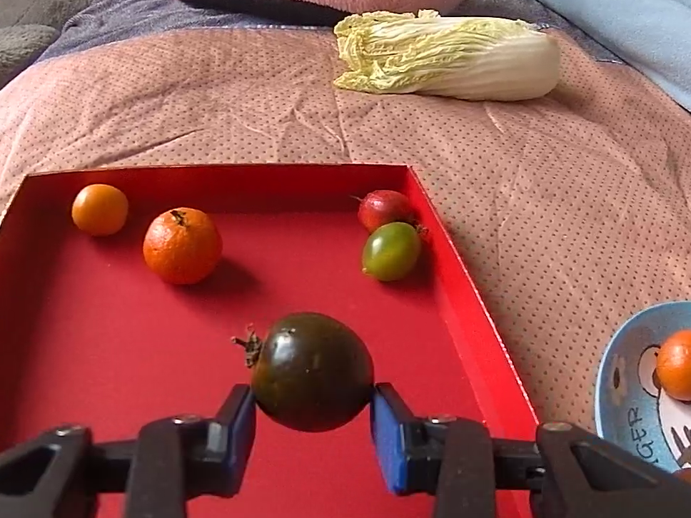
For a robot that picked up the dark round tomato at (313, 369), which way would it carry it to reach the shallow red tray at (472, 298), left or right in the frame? right
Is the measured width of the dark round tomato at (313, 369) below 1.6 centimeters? No.
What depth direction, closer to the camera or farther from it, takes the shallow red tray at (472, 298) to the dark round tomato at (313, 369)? closer
